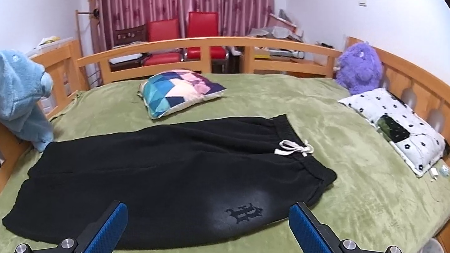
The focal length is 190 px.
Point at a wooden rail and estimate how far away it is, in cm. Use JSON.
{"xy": [210, 42], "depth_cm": 101.8}
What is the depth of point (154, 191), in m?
0.426
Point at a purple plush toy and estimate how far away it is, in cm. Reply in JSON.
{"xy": [361, 67], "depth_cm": 85.7}
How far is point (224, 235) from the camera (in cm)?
34.5
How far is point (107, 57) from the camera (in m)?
0.992
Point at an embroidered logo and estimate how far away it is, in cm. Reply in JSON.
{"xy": [244, 213], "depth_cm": 38.1}
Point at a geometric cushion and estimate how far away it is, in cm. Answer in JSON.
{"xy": [180, 92], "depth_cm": 76.4}
